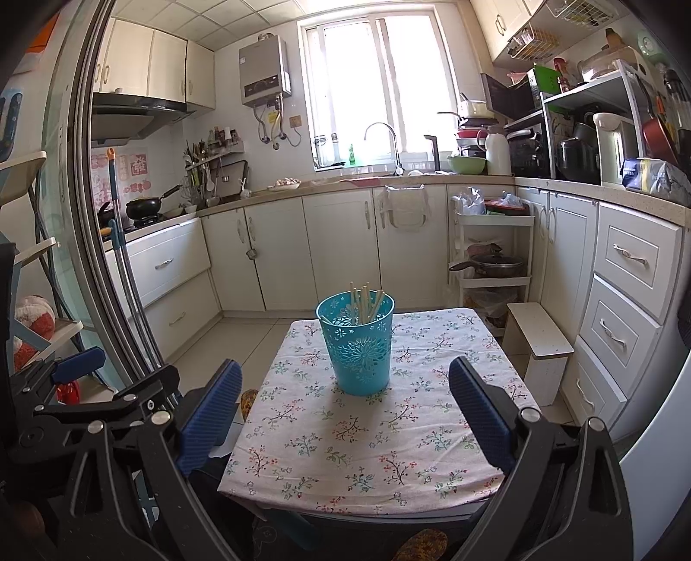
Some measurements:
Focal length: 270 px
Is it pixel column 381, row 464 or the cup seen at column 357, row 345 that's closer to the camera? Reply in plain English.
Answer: Comparing pixel column 381, row 464 with the cup seen at column 357, row 345, the nearer to the camera is pixel column 381, row 464.
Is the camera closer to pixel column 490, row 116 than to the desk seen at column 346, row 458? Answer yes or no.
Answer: No
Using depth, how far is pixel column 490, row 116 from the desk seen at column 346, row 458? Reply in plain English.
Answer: The desk seen at column 346, row 458 lies at a distance from pixel column 490, row 116 of about 171.1 centimeters.
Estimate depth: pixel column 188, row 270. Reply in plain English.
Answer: The z-distance from the camera to pixel column 188, row 270 is 135.7 centimeters.
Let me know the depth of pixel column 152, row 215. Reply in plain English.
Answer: Measured from the camera, pixel column 152, row 215 is 128.3 centimeters away.
